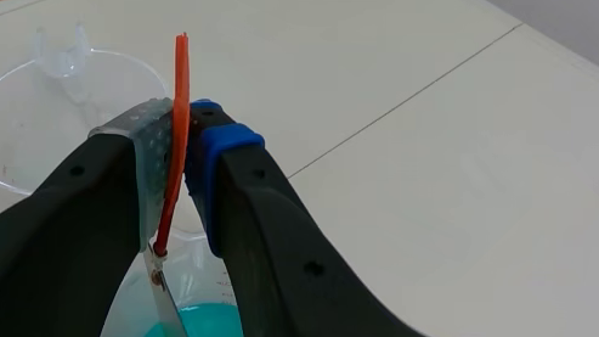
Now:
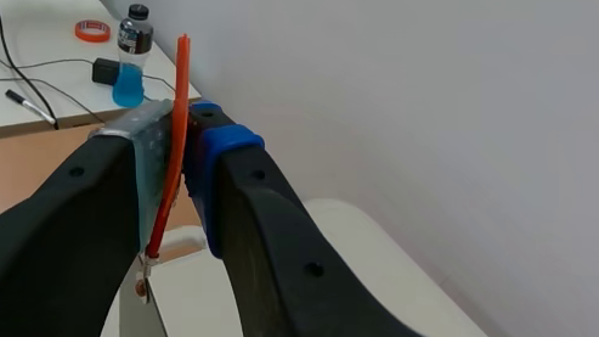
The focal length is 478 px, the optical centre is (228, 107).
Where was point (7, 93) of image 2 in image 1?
out of view
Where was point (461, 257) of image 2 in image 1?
out of view
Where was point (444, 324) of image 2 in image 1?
out of view
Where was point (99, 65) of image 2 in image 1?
out of view
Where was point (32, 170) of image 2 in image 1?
out of view
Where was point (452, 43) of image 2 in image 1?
out of view
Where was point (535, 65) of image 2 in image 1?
out of view
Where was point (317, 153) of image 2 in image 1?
out of view
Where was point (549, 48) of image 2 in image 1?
out of view
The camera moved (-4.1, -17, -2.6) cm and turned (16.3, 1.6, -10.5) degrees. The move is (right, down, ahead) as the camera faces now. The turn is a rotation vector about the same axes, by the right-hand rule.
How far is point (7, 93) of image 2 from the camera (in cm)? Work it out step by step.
In image 1: out of view, so can't triangulate
Estimated depth ≈ 96.7 cm
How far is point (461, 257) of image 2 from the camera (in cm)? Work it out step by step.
In image 1: out of view, so can't triangulate
Estimated depth ≈ 66.3 cm
